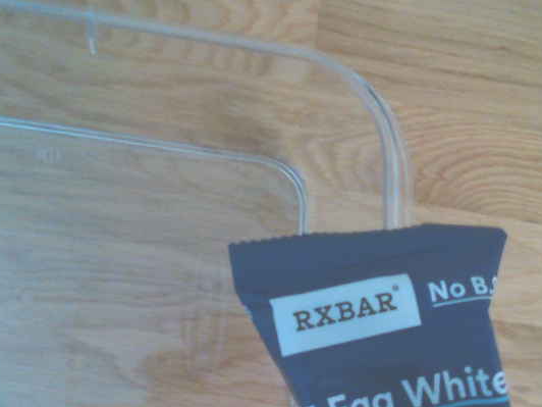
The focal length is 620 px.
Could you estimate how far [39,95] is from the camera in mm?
272

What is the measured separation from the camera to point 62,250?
0.26 metres

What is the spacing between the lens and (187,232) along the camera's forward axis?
271mm

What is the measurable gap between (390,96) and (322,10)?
0.179ft

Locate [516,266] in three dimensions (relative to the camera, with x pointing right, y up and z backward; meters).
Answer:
(0.119, -0.031, -0.301)

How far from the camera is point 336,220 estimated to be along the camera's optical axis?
285 mm

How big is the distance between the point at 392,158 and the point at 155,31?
5.00 inches

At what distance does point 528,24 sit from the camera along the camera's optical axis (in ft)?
1.09

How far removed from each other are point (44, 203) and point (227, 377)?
0.11 metres

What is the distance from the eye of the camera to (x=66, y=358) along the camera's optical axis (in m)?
0.25

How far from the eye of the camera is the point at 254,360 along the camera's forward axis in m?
0.27

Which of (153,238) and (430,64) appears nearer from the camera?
(153,238)

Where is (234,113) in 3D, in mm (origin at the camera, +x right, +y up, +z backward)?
(-17, 42, -288)

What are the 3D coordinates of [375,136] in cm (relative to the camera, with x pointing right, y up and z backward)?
(5.1, 3.3, -29.9)

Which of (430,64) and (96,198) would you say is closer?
(96,198)

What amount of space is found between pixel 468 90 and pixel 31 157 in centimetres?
21.2

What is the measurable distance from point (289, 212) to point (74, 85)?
0.364 ft

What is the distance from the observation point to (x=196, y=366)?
0.26m

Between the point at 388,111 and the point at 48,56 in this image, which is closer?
the point at 48,56

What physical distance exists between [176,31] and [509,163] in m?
0.18

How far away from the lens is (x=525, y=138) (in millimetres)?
317
